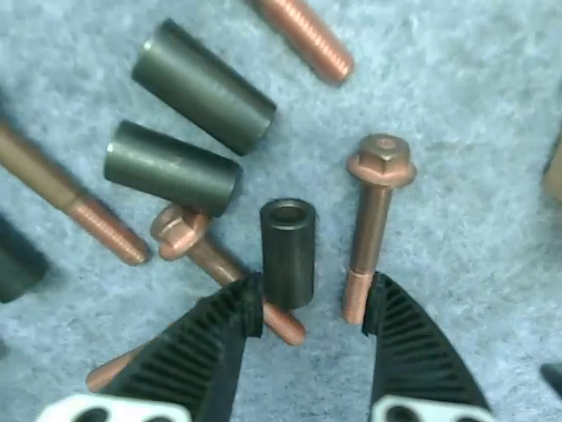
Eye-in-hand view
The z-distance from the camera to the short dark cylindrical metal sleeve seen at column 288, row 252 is 0.123 metres.
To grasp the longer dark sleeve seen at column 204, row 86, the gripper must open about 0.017 metres.
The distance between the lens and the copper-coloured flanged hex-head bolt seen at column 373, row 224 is 0.126 metres.
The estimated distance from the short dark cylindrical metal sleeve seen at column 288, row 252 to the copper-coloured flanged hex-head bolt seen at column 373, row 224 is 0.029 metres.
